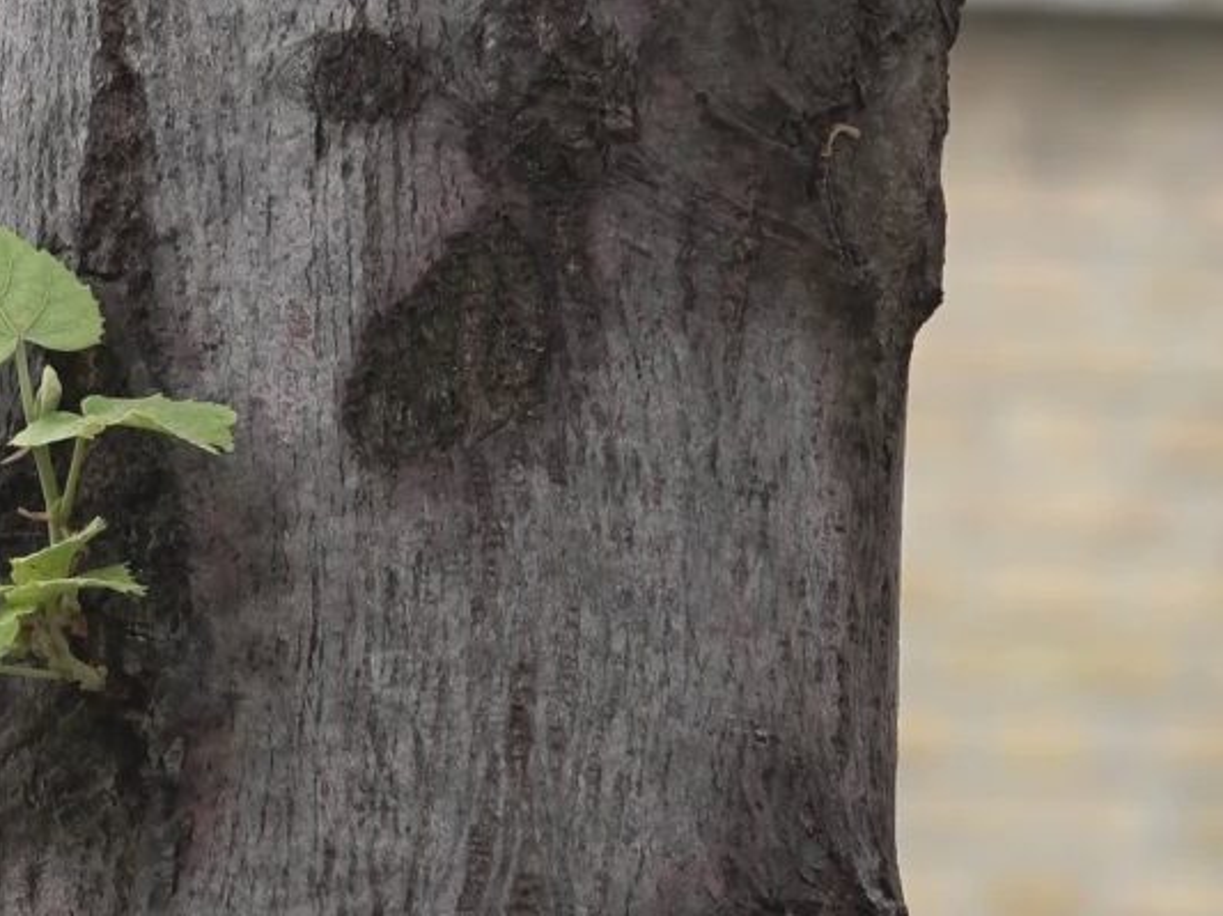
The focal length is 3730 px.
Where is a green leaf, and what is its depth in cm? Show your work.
Location: (138, 416)
Edges: (10, 441), (237, 418)
Size in the image = sqrt((237 - 10)^2 + (441 - 418)^2) = 228 px
True size: about 6.6 cm
Distance from the camera = focal length * true size / size in the image = 3730 * 6.6 / 228 = 108.0 cm
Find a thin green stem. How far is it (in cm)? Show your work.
Location: (44, 451)
Edges: (17, 343), (58, 540)
Size in the image = sqrt((58 - 17)^2 + (540 - 343)^2) = 201 px
True size: about 6.0 cm
Distance from the camera = focal length * true size / size in the image = 3730 * 6.0 / 201 = 111.3 cm
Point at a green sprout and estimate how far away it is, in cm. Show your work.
Location: (1, 331)
Edges: (14, 235), (24, 676)
Size in the image = sqrt((24 - 14)^2 + (676 - 235)^2) = 441 px
True size: about 13.1 cm
Distance from the camera = focal length * true size / size in the image = 3730 * 13.1 / 441 = 110.8 cm
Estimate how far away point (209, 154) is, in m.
1.14
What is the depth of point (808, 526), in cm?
115.0
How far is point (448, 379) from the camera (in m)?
1.12
